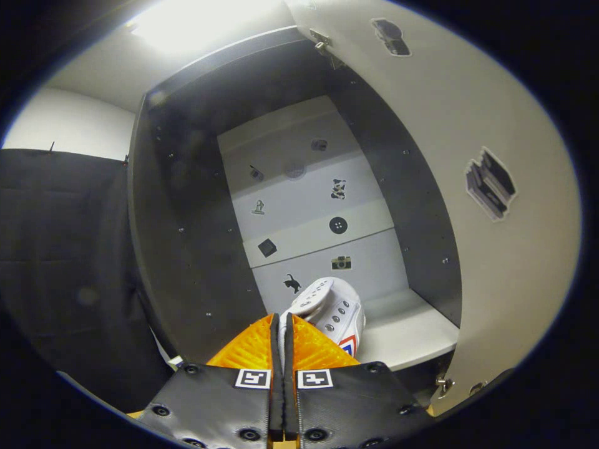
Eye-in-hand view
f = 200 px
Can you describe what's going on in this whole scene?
A gripper with orange fingers and black-and-white markers is at a white shoe in front of an open cabinet. The cabinet has dark sides and a pale back decorated with stickers, including a button and a camera. A pale door with more stickers stands open on the right, and dark fabric hangs on the left.
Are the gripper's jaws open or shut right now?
The gripper looks closed, with its two orange fingers brought together.
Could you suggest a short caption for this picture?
Gripper with a white shoe at an open cabinet
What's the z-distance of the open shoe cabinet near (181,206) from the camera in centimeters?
about 30.6 cm
